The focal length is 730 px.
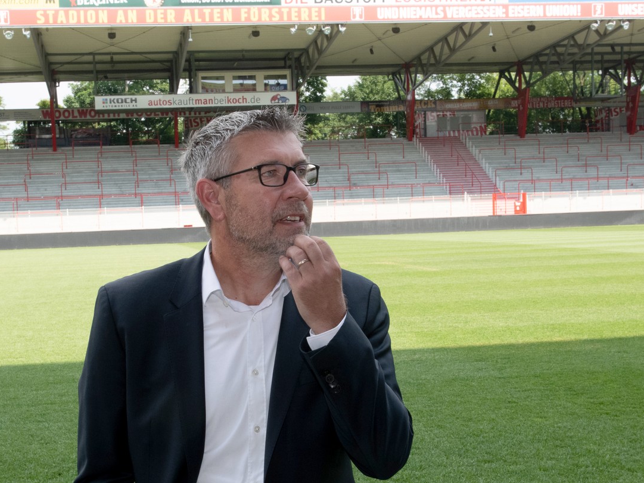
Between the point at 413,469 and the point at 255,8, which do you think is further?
the point at 255,8

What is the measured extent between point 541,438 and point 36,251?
21811mm

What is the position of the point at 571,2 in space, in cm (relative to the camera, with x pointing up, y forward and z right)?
(924, 2828, 963)

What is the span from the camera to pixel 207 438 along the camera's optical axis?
2.08m

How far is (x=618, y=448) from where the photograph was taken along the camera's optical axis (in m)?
4.08

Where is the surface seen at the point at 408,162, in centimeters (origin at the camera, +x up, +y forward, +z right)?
(412, 3807, 452)

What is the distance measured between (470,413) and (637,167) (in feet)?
118

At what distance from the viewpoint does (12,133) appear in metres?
55.4

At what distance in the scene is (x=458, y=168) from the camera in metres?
38.0

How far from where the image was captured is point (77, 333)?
7.91 meters

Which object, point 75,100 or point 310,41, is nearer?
point 310,41

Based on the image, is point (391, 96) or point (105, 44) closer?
point (105, 44)

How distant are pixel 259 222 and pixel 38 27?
28262 millimetres

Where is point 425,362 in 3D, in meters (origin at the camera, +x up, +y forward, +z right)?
(-1.02, 6.21, 0.88)

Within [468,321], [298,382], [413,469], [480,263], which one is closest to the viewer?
[298,382]

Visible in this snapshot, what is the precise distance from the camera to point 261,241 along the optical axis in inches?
85.0

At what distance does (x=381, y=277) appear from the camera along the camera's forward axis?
12.5 meters

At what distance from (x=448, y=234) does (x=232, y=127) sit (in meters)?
24.3

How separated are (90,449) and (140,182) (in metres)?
33.5

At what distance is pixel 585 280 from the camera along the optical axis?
35.9 ft

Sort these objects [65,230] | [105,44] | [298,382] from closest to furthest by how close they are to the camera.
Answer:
[298,382] < [65,230] < [105,44]

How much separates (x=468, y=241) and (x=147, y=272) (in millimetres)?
19461

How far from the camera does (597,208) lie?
2875 centimetres
